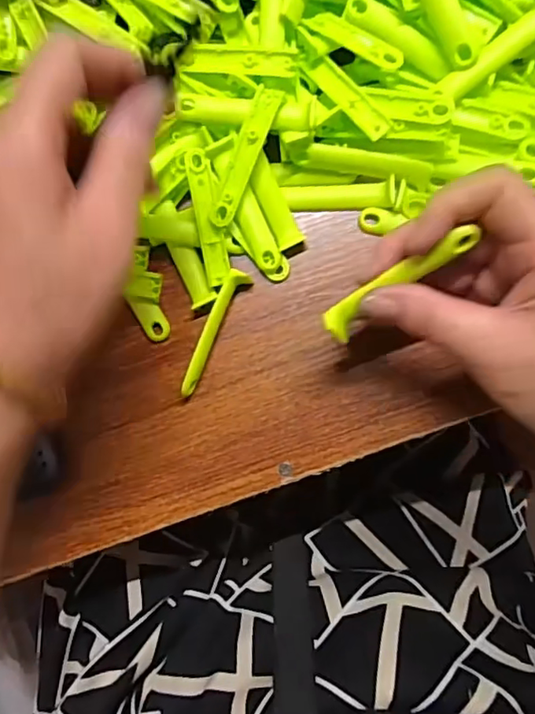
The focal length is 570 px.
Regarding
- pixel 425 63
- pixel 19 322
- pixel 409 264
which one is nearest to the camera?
pixel 19 322

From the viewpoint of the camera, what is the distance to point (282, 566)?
0.390m

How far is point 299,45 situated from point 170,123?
0.082m

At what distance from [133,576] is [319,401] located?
0.194 meters

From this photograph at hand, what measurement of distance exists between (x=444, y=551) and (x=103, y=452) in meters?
0.265

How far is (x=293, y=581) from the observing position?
1.244 ft

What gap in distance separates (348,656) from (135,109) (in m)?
0.309

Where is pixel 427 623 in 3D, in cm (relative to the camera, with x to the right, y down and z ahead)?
(9.9, 16.6, 36.2)

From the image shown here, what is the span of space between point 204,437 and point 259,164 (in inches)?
6.22

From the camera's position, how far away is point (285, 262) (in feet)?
1.067

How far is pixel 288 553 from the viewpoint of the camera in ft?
1.307

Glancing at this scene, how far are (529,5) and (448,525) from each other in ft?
1.098

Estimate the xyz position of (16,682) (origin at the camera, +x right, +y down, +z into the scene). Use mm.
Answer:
(-237, 307, 521)

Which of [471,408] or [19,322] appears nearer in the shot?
[19,322]

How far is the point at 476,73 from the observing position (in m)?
0.299

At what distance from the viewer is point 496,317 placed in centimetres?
25.0

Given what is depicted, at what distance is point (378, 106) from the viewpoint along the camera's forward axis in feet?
1.007

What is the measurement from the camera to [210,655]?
0.353 metres

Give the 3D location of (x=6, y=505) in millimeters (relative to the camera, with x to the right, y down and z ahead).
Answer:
(-111, 63, 233)

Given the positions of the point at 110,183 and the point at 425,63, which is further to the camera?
the point at 425,63

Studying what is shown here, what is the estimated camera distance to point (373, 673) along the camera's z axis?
1.065 feet

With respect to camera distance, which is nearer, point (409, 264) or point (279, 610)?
point (409, 264)

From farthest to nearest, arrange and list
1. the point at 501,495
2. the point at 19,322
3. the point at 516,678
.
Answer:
the point at 501,495 > the point at 516,678 > the point at 19,322
